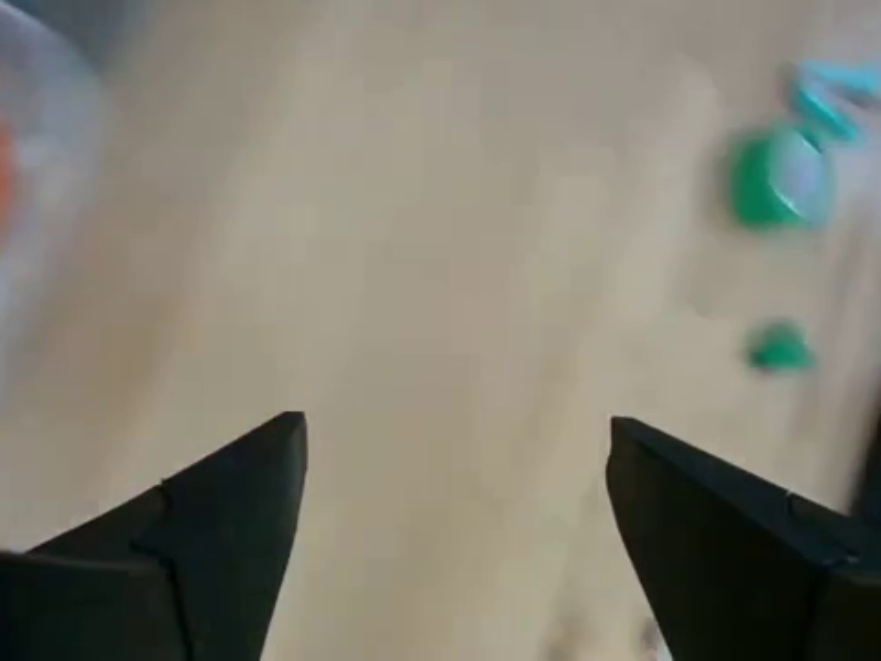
Would the green tape roll go between two walls 3 cm apart? Reply YES or NO.
=> NO.
How far is the green tape roll from where the picture was taken? I need it in centimeters. Roughly is fine.
=> Approximately 34 cm.
